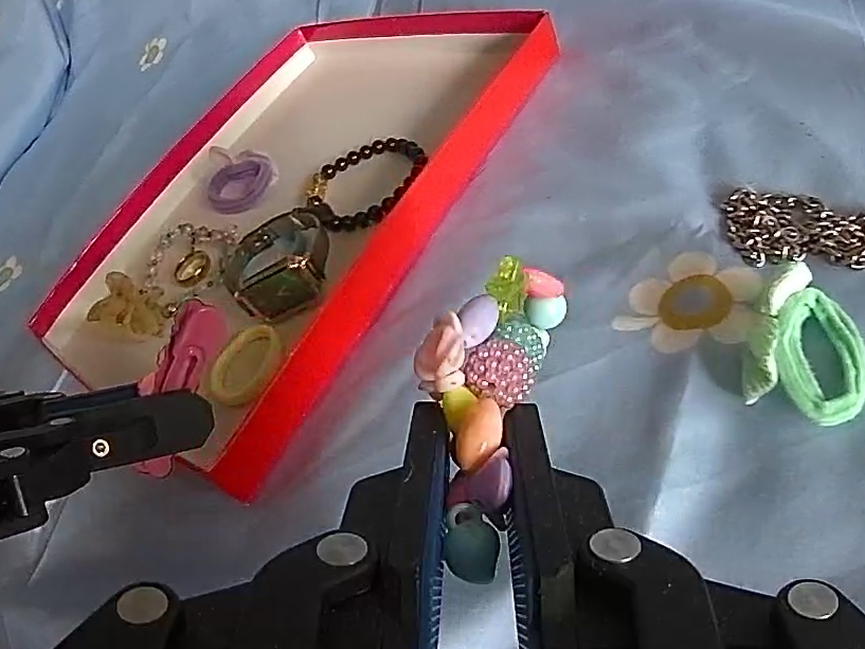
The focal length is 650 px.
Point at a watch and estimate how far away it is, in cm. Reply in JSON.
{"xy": [274, 274], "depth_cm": 27.2}
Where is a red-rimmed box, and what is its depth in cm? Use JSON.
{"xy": [445, 83], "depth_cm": 37.2}
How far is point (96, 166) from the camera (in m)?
0.547
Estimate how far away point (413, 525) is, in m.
0.082
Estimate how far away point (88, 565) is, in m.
0.222
